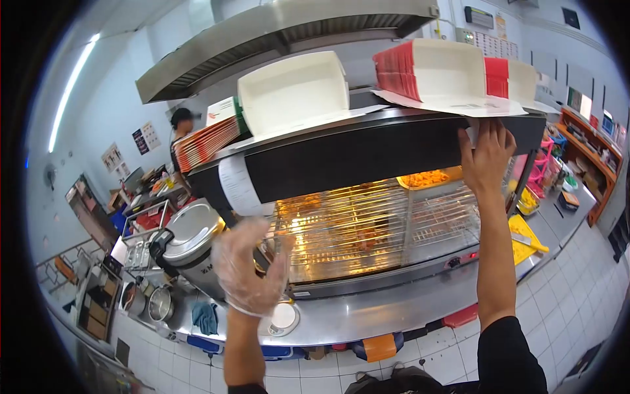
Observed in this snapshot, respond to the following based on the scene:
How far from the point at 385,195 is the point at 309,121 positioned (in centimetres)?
41.2

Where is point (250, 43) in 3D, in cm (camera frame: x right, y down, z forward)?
(-84.8, -149.1, 141.4)

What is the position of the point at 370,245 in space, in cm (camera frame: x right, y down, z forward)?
(12.0, 18.1, 71.2)

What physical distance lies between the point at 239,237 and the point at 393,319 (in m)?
0.74

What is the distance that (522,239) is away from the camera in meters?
0.67

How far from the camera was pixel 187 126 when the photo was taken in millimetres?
1408

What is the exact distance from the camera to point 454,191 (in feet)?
1.83

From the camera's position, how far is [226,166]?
318 mm

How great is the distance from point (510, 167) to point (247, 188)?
2.472 ft

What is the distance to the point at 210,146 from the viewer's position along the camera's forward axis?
1.020ft

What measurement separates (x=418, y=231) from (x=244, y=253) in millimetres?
674

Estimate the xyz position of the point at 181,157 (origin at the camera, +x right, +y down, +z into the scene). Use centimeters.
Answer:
(-30.1, -7.4, 29.7)

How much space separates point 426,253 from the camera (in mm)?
765

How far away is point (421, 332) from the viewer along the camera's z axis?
3.500ft

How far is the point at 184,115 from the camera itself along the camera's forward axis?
130.1 centimetres

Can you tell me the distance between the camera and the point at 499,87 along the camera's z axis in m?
0.35
